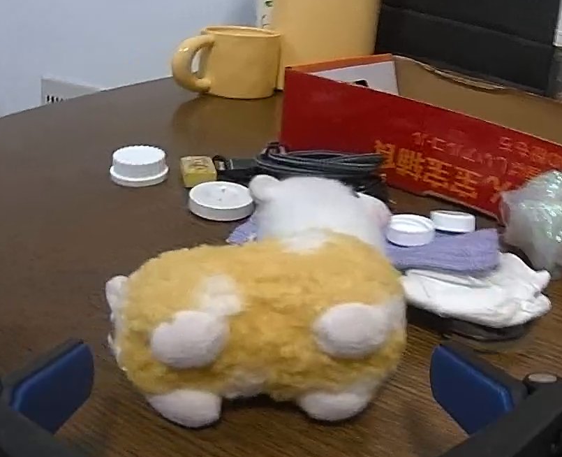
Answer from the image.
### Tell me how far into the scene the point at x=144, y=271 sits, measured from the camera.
About 17.0 centimetres.

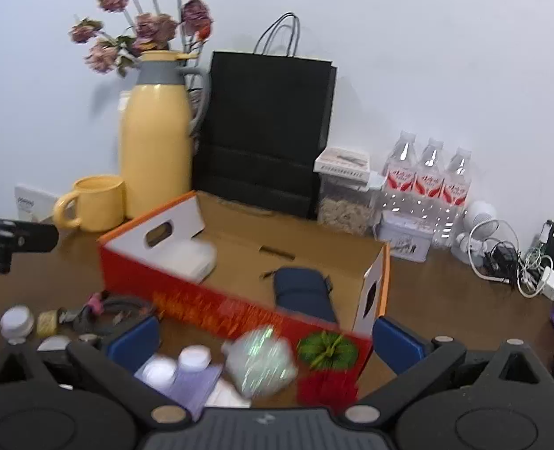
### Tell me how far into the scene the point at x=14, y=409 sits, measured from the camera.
About 4.2 centimetres.

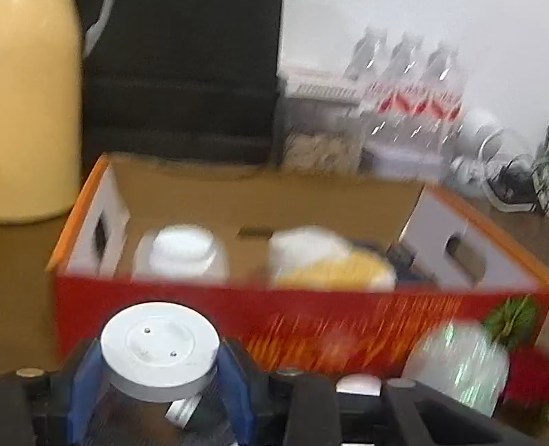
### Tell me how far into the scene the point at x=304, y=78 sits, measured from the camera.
About 58.9 centimetres.

